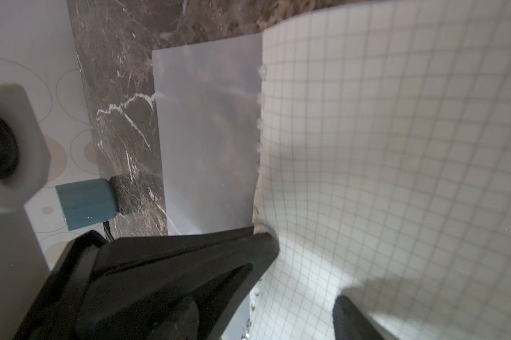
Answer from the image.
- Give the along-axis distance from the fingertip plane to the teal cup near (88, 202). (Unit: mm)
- About 246mm
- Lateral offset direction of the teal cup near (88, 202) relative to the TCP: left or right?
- Left
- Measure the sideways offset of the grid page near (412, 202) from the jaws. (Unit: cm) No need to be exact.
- 5cm right
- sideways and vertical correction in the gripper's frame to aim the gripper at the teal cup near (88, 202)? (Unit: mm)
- 301mm left and 94mm down
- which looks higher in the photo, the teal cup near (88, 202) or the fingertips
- The teal cup near (88, 202)
